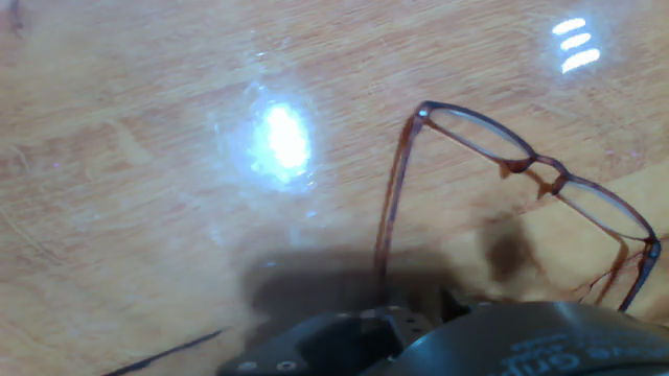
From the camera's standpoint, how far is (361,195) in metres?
0.227

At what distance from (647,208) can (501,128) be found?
89mm

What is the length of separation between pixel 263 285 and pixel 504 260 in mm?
118

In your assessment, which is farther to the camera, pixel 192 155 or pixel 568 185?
pixel 568 185

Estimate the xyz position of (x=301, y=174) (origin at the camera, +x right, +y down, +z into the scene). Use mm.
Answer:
(-19, -7, 223)

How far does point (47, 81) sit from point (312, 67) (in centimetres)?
11.8

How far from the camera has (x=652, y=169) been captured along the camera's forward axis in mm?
249

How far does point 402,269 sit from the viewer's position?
22.8 centimetres

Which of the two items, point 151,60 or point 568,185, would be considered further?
point 568,185

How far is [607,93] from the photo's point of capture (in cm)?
24.8

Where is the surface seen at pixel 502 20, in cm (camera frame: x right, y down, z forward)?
(8.2, -8.6, 24.2)

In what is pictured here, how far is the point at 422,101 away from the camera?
0.767ft

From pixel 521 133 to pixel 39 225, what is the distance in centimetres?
22.9

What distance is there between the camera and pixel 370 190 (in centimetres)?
22.8

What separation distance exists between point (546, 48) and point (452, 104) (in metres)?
0.059

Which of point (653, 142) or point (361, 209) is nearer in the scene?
point (361, 209)

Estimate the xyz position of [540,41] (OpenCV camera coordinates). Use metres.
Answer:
(0.103, -0.076, 0.244)

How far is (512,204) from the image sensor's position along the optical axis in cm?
23.7

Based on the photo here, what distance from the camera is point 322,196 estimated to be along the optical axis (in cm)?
22.4

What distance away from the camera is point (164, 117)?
0.709ft

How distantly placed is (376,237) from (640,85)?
16.3 cm
